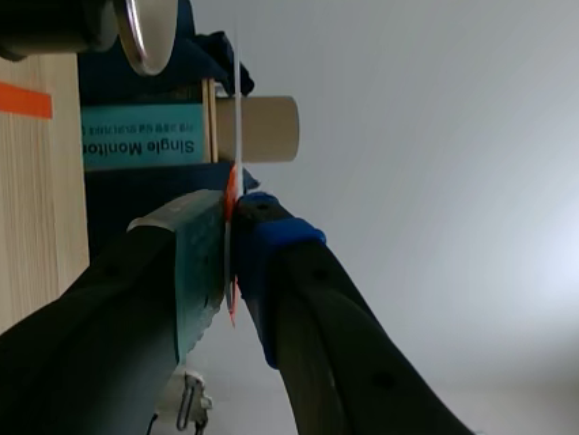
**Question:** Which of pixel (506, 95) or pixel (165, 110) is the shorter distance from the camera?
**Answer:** Pixel (165, 110)

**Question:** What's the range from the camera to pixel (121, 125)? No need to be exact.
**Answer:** 2 ft

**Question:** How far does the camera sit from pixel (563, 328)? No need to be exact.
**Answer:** 7 ft

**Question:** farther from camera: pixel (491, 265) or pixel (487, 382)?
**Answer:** Pixel (487, 382)

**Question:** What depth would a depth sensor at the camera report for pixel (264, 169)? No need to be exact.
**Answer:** 4 ft

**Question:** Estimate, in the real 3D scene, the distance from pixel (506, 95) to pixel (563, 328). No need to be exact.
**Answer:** 4 ft

